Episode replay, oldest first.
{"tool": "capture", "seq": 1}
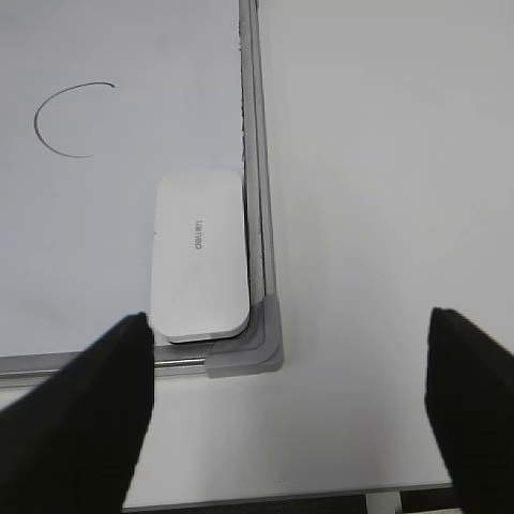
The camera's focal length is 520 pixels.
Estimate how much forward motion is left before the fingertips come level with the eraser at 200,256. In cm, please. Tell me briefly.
Around 20 cm forward.
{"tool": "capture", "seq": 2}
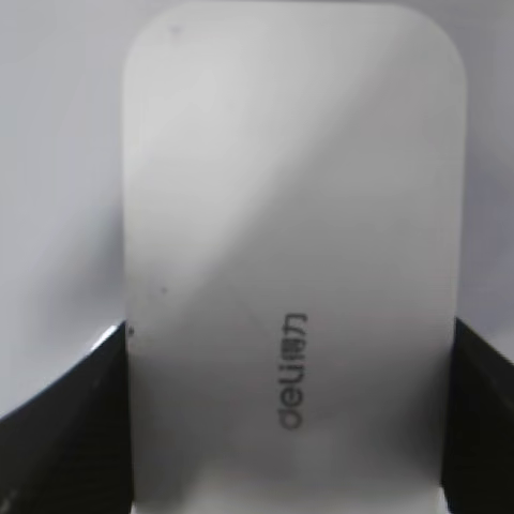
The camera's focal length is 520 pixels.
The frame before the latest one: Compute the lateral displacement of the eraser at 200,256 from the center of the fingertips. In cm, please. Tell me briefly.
5 cm to the left, more or less.
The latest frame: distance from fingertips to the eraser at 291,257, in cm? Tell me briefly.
approx 3 cm
